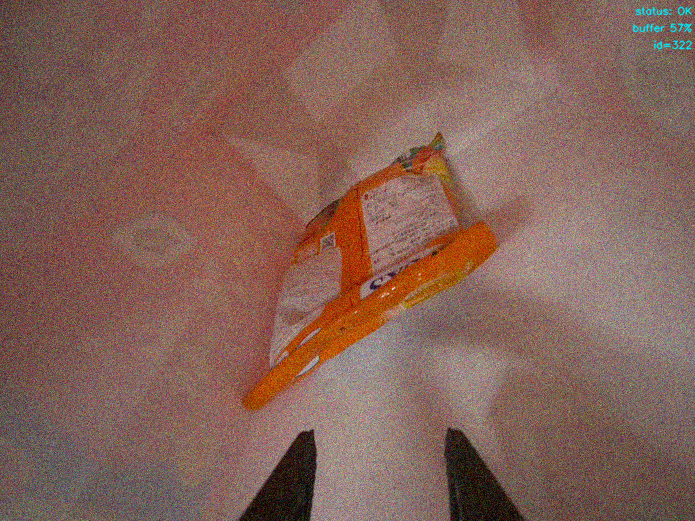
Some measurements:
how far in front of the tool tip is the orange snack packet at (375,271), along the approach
Still 8.7 cm.
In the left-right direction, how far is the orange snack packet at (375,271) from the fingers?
Close to 0.5 cm to the left.
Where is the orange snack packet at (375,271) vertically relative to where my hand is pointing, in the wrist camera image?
1.6 cm up.
